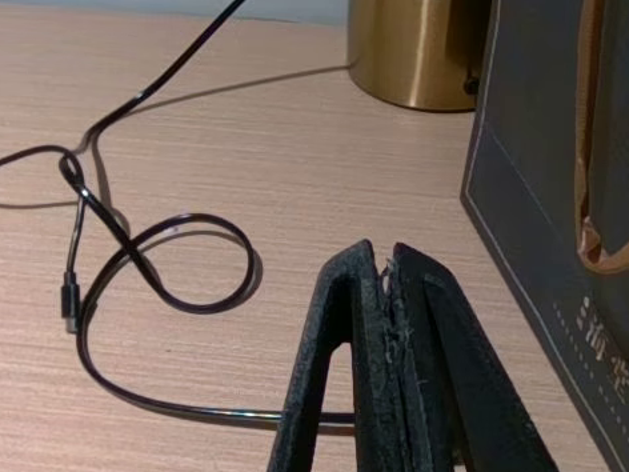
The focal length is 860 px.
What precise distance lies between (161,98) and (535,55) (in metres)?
0.27

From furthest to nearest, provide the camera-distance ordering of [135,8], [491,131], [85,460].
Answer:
[135,8] > [491,131] > [85,460]

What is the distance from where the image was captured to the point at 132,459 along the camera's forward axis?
340 millimetres

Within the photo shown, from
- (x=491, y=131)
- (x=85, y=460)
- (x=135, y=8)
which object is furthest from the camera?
(x=135, y=8)

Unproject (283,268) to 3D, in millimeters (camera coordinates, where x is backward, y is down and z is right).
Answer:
(-432, 17, -17)

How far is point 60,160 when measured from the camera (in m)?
0.50

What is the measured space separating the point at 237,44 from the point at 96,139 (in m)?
0.14

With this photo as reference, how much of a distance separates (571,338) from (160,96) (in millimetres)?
314

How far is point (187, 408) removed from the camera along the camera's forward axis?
14.11 inches

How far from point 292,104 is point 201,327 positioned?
0.20 metres

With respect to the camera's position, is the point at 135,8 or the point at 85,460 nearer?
the point at 85,460

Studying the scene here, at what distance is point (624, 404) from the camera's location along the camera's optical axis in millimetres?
331

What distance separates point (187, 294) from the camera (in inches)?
16.39

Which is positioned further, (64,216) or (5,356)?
(64,216)

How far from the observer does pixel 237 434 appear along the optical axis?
0.35 meters

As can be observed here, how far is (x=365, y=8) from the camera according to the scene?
21.47 inches

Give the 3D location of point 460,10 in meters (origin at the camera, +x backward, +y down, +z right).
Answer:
(-0.510, -0.129, 0.083)

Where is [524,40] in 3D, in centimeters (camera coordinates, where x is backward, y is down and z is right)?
(-37.4, -8.2, 8.8)

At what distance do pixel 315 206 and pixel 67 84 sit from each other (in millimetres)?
204

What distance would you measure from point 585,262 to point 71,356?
226 millimetres

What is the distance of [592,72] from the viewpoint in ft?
0.92

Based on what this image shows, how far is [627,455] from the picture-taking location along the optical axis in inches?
13.15
